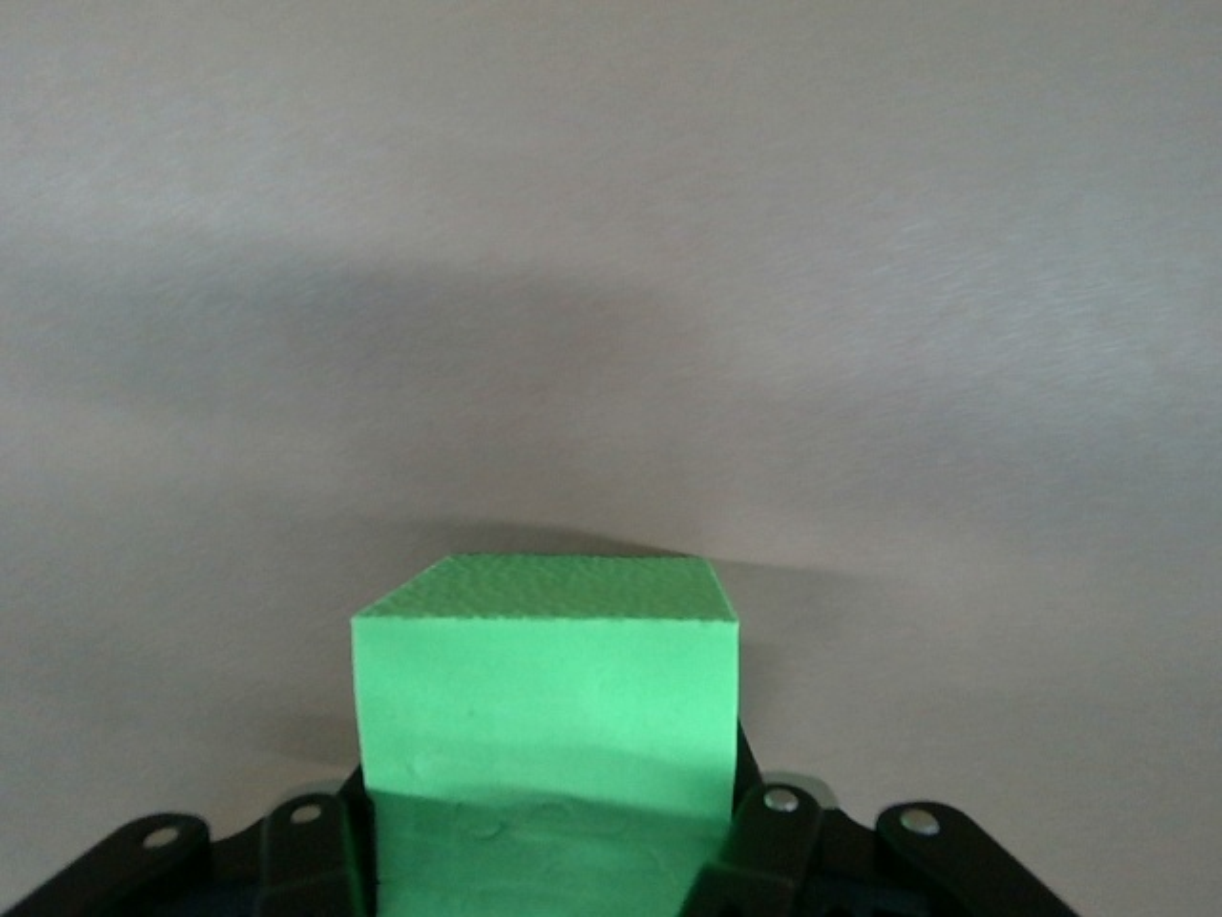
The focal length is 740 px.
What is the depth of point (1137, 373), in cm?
15.5
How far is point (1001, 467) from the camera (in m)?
0.16
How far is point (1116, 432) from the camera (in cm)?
15.7
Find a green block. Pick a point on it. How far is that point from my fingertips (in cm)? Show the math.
Where the fingertips would meet: at (567, 730), depth ≈ 16.4 cm
Green block: at (548, 698), depth ≈ 10.9 cm
Ahead = object depth - fingertip depth = 10.9 - 16.4 = -5.5 cm
Right of the fingertips ≈ 0.1 cm
Down from the fingertips ≈ -2.5 cm
Straight-line distance = sqrt(ahead^2 + right^2 + down^2) = sqrt((-5.5)^2 + 0.1^2 + (-2.5)^2) = 6.0 cm
